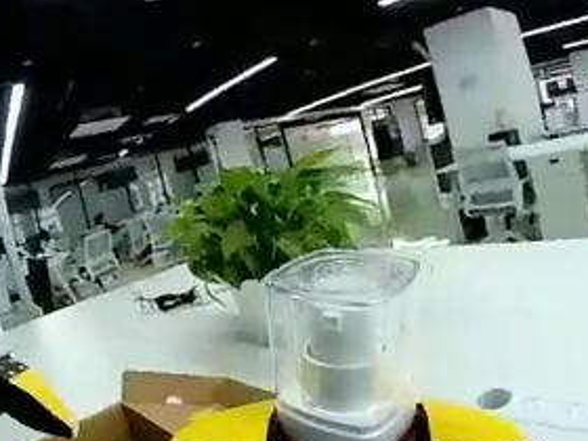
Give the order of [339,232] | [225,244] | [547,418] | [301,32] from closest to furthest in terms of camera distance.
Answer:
1. [547,418]
2. [225,244]
3. [339,232]
4. [301,32]

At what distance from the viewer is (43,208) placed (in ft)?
18.22

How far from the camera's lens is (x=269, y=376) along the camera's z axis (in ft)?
2.13

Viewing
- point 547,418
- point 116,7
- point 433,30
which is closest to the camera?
point 547,418

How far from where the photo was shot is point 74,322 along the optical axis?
1.34 m

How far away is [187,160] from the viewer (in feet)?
20.31

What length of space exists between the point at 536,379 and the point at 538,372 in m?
0.01

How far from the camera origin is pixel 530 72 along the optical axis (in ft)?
16.10

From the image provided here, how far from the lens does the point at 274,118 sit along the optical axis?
583.1 centimetres

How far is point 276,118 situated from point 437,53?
232.3cm

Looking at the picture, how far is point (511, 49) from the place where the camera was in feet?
15.72

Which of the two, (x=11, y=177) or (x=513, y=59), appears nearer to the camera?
(x=513, y=59)

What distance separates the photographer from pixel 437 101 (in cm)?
547.7

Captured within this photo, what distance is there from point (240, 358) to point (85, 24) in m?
3.39

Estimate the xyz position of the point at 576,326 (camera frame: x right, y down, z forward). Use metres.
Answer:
(0.375, 0.147, 0.496)

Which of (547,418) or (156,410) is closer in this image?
(547,418)

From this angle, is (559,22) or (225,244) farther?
(559,22)

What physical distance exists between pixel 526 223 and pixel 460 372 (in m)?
3.01

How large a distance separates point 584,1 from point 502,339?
6074 mm

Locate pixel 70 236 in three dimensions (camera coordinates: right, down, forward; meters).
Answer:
(-3.190, 0.235, 5.722)

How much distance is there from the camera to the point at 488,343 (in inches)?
21.68

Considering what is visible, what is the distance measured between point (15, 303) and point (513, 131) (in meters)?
5.19

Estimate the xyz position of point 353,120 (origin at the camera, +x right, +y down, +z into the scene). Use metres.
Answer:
(0.761, -1.294, 5.595)
